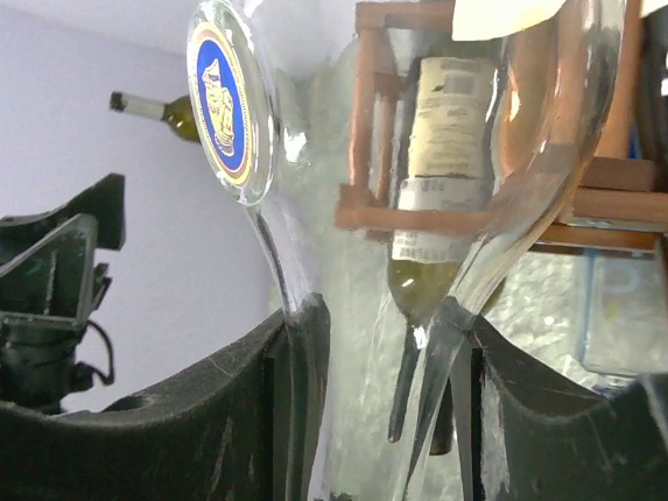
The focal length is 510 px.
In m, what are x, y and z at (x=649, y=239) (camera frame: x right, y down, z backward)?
(0.145, -0.005, -0.214)

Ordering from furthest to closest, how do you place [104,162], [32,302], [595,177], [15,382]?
1. [104,162]
2. [15,382]
3. [32,302]
4. [595,177]

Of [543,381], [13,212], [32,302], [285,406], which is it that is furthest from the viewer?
[13,212]

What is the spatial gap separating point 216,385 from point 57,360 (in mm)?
452

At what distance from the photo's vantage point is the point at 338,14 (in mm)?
79

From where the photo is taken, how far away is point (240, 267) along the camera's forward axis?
0.96 m

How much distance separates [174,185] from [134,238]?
0.11 metres

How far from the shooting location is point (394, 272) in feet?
0.31

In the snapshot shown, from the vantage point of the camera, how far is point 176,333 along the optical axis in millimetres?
890

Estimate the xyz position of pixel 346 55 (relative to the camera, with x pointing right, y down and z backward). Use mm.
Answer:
(2, -31, -80)

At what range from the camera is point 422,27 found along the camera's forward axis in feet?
0.25

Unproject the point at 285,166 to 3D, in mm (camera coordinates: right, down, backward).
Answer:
(-8, -15, -90)

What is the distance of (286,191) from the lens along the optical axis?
0.304 feet

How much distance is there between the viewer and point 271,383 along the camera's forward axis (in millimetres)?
101

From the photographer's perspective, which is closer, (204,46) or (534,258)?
(204,46)

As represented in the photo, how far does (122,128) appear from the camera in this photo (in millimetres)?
906

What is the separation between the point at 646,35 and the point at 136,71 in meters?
0.91

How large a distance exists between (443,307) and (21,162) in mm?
891

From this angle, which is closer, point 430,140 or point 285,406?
point 430,140

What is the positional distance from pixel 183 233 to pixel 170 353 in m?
0.20

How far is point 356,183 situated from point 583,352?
0.775 feet

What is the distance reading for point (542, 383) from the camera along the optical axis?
0.253ft

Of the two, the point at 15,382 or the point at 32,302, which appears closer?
the point at 32,302
